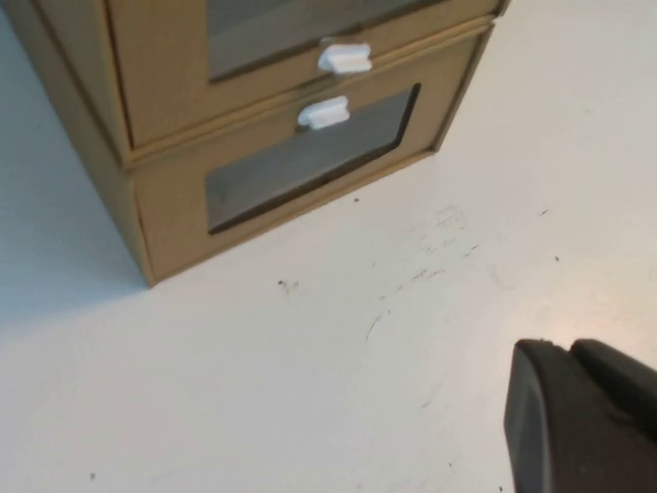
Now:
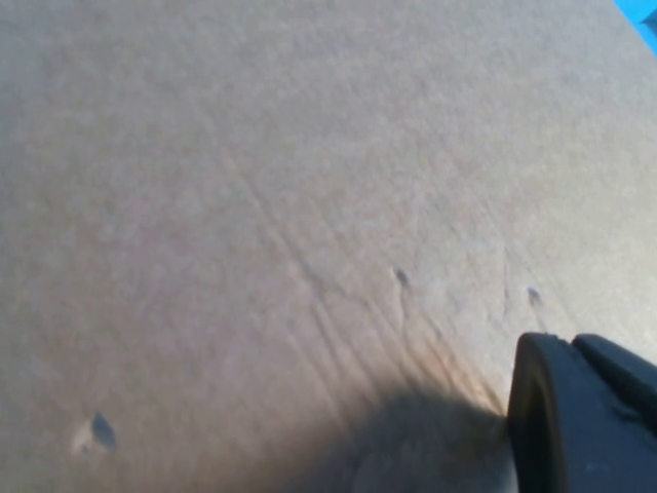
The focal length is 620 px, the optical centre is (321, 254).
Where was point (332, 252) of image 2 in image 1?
out of view
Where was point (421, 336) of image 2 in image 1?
out of view
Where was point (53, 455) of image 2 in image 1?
out of view
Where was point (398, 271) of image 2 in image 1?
out of view
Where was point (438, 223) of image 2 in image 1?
out of view
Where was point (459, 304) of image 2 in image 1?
out of view
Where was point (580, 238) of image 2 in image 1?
out of view
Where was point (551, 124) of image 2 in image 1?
out of view
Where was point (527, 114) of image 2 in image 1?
out of view
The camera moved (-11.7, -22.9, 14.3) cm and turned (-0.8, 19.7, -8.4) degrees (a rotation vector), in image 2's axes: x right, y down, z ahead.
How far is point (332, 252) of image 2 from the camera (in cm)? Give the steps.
In image 1: out of view, so can't triangulate
Estimated depth ≈ 12.5 cm
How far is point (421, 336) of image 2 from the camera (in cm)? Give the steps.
In image 1: out of view, so can't triangulate
Estimated depth ≈ 12.7 cm
